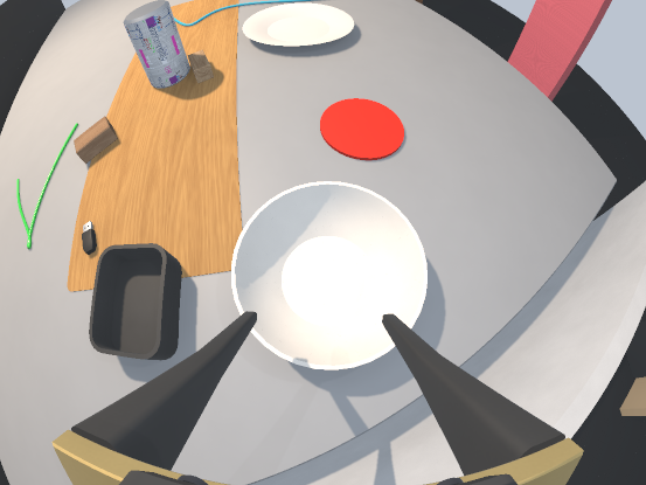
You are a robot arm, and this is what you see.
- proximity winner the spot at pixel column 112, row 59 vs the plug at column 89, row 238: the plug at column 89, row 238
- proximity winner the spot at pixel column 44, row 380 vs the block at column 95, row 139: the spot at pixel column 44, row 380
- proximity winner the tray at column 136, row 302 vs the coaster at column 361, row 129: the tray
